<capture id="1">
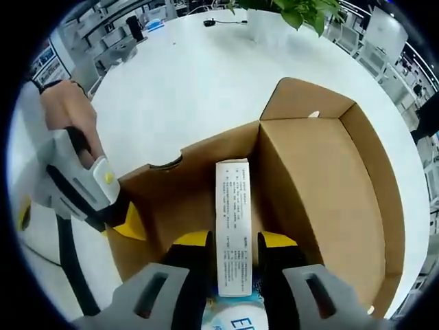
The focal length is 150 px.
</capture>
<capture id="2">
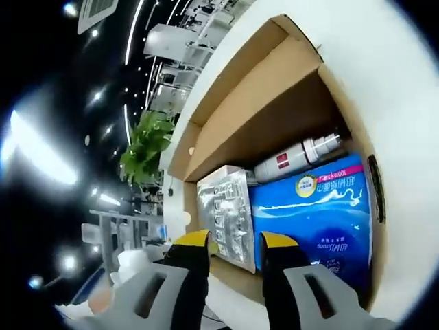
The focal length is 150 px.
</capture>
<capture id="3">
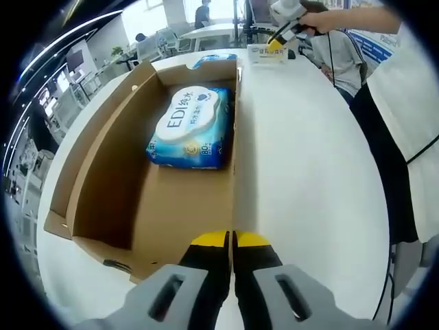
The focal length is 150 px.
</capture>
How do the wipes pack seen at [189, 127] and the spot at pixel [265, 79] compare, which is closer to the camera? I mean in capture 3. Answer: wipes pack seen at [189, 127]
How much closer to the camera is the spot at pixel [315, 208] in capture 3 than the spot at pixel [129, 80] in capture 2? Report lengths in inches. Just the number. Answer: 124.6
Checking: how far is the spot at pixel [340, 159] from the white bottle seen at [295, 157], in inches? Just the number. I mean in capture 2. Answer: 2.4
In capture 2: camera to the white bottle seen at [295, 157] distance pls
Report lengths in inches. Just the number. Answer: 5.5
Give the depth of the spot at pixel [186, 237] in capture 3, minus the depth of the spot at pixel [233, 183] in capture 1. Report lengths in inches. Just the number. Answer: 1.4
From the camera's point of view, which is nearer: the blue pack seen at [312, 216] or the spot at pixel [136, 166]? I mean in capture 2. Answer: blue pack seen at [312, 216]
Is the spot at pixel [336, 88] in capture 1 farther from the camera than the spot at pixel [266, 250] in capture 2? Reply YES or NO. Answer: YES
